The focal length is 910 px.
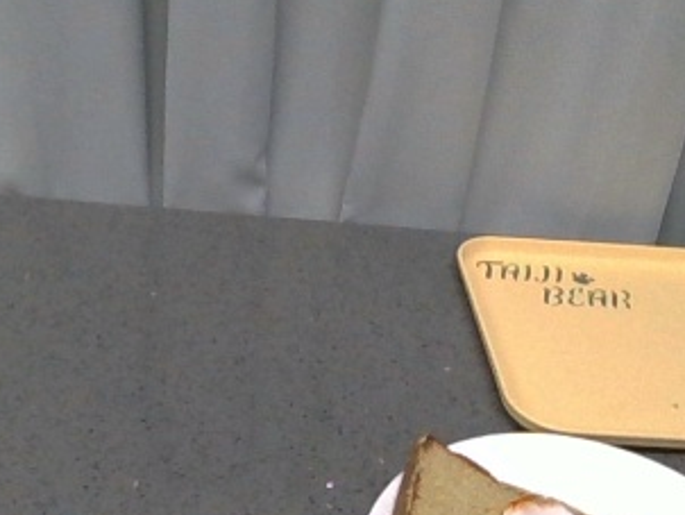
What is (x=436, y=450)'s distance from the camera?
0.433 meters

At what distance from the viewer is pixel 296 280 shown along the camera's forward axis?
2.169ft

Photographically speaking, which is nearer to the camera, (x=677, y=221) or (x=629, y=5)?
(x=629, y=5)

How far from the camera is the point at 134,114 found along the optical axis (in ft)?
2.260

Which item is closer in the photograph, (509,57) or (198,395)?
(198,395)

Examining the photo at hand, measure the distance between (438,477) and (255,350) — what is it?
0.190 meters

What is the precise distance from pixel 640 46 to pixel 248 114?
285 millimetres

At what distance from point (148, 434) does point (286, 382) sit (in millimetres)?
96

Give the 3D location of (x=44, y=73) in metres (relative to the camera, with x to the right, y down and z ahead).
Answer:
(-0.225, -0.138, 0.672)

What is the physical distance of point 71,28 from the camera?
0.654 metres

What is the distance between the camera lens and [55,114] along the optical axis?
689 mm

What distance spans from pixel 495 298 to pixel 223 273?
19.8cm

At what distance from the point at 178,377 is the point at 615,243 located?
1.265ft

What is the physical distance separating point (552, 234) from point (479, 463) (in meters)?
0.325

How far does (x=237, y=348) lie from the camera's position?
0.576m

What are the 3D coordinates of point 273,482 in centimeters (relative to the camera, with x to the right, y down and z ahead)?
(-3.7, 11.8, 47.1)

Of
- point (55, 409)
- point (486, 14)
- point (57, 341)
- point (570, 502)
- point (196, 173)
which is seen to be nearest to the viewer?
point (570, 502)

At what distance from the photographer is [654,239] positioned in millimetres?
755

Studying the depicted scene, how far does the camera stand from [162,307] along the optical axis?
61.0cm

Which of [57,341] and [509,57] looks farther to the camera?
[509,57]

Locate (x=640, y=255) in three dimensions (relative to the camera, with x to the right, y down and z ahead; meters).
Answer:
(0.234, -0.001, 0.743)

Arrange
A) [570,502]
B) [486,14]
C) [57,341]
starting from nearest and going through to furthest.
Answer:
[570,502]
[57,341]
[486,14]

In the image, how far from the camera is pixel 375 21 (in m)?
0.664
